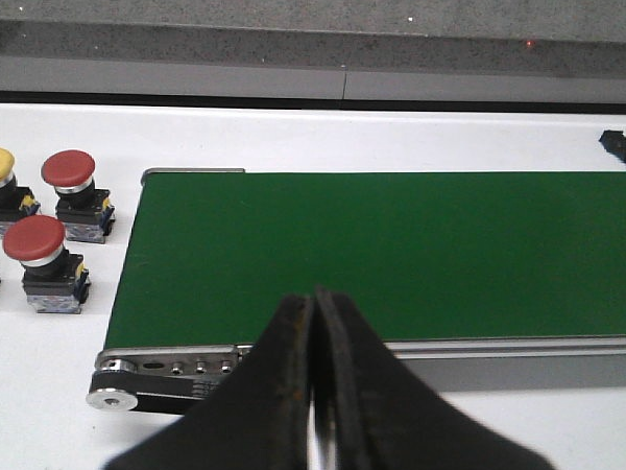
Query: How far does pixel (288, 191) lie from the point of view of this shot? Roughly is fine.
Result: 15 inches from the camera.
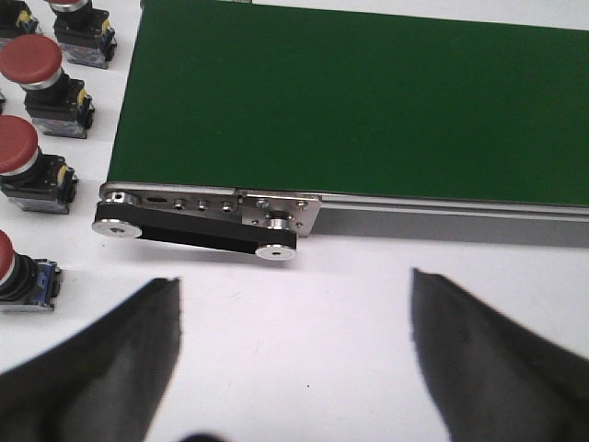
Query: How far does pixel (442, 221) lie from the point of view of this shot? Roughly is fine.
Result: 13 inches from the camera.
